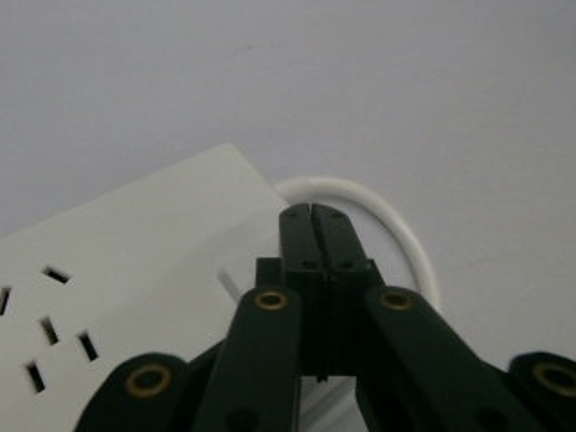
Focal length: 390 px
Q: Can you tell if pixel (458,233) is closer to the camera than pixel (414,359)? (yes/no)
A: No
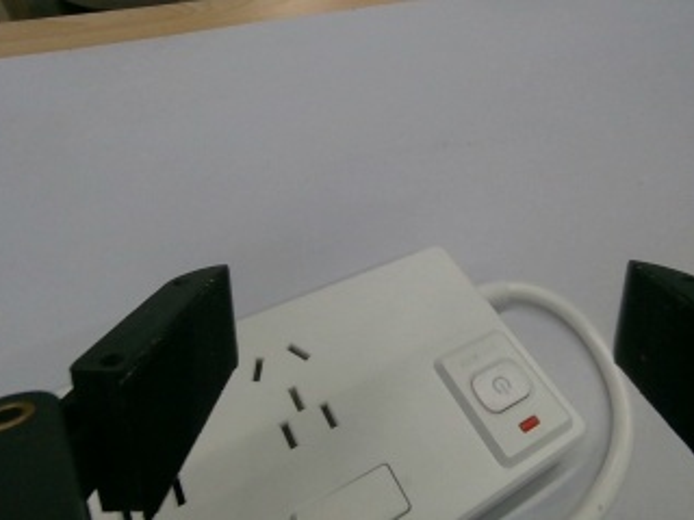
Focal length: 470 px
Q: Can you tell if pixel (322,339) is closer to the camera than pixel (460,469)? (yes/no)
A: No
